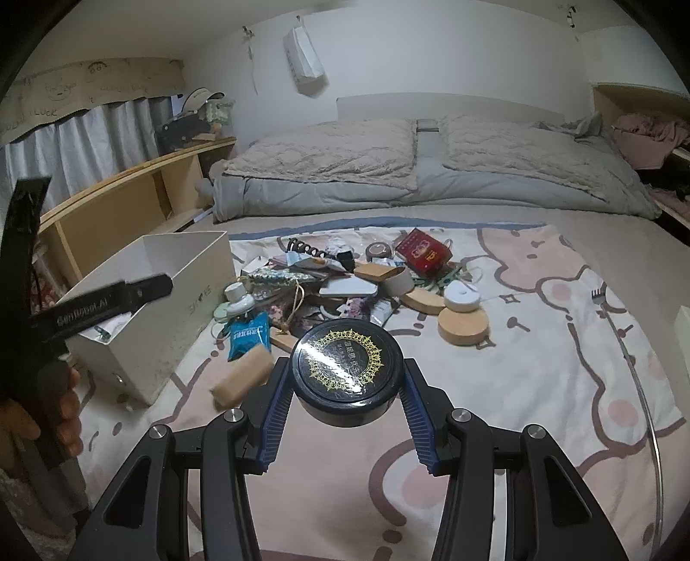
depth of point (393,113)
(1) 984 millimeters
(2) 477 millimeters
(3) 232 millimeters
1
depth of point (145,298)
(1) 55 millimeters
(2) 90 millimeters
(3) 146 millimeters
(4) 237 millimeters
3
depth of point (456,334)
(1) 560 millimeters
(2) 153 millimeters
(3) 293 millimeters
3
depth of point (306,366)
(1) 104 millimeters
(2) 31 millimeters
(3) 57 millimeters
1
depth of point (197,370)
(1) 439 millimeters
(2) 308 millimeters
2
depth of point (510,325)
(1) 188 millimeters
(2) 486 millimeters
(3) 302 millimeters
3
